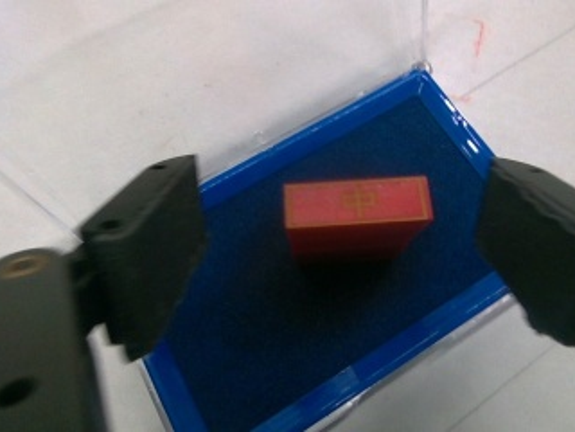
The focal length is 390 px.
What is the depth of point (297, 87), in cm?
16.3
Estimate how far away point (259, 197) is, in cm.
13.3
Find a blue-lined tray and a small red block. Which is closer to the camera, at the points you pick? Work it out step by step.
Blue-lined tray: pixel (435, 116), depth: about 14.1 cm
Small red block: pixel (356, 215), depth: about 9.1 cm
Comparison: 9.1 < 14.1
Closer: small red block
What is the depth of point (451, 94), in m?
0.161
